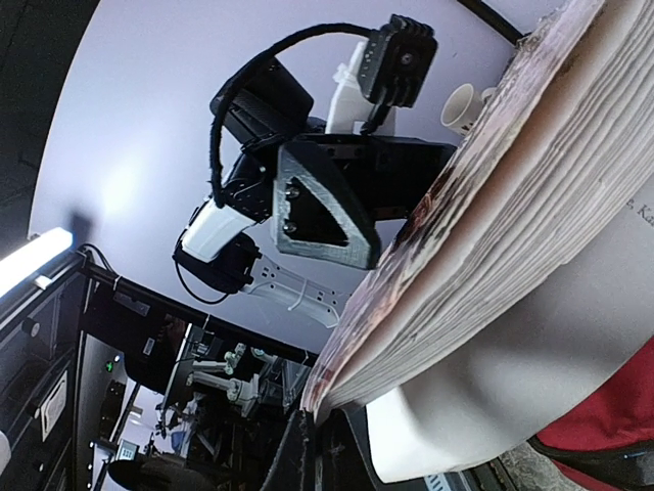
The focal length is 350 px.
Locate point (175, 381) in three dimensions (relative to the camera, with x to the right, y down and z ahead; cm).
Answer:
(-46.9, 44.4, 102.9)

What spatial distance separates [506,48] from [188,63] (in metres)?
0.769

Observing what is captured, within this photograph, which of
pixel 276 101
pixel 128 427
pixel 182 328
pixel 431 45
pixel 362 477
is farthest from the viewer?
pixel 128 427

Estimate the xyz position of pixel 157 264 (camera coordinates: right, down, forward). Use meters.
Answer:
(-0.396, 0.046, 0.805)

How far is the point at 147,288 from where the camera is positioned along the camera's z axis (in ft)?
2.696

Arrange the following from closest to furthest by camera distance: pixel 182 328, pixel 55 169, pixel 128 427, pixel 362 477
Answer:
pixel 362 477 < pixel 55 169 < pixel 182 328 < pixel 128 427

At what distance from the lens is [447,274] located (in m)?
0.060

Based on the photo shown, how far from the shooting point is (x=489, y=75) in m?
0.724

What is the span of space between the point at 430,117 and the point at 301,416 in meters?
0.805

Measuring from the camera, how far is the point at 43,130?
7.669 feet

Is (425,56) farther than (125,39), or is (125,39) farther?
(125,39)

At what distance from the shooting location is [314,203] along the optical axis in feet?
0.621

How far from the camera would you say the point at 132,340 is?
930 millimetres

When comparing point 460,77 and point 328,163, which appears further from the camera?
point 460,77

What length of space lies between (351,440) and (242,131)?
0.876ft

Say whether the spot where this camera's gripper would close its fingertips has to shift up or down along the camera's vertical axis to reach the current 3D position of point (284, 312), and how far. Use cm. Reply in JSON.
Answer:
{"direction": "down", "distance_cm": 11.5}

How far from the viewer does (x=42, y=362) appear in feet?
10.355

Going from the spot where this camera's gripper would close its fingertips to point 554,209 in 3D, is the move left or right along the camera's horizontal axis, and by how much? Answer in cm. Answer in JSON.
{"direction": "right", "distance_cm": 4.2}

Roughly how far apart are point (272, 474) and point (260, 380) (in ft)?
4.697

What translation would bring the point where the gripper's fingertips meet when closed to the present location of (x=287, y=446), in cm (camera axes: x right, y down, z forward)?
(-0.7, -0.6, -2.2)

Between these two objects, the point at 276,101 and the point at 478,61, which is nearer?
the point at 276,101

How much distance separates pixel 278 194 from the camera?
19.2 centimetres

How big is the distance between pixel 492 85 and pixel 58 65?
3.005 m

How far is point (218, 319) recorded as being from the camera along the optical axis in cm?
85.1

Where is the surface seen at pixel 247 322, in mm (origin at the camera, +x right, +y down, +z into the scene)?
(-178, 195, 864)

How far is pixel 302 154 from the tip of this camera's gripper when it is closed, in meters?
0.126

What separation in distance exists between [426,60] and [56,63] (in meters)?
3.120
